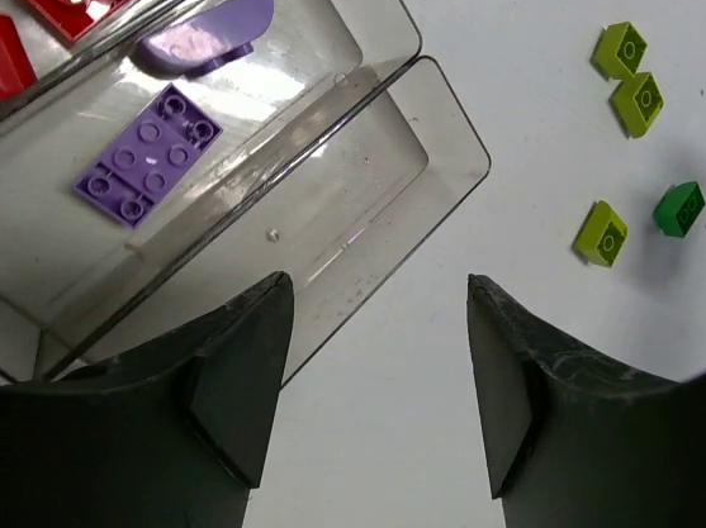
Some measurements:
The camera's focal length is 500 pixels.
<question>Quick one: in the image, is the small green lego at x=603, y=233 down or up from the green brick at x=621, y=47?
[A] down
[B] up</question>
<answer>[A] down</answer>
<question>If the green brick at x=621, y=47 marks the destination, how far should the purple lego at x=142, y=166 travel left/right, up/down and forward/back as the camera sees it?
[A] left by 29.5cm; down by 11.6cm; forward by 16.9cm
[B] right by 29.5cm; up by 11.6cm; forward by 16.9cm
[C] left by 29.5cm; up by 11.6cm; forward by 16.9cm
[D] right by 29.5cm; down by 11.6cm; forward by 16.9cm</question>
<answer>[B] right by 29.5cm; up by 11.6cm; forward by 16.9cm</answer>
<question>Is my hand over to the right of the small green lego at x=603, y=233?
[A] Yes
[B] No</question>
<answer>[B] No</answer>
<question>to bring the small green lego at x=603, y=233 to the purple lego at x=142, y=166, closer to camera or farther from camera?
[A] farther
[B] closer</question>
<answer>[B] closer</answer>
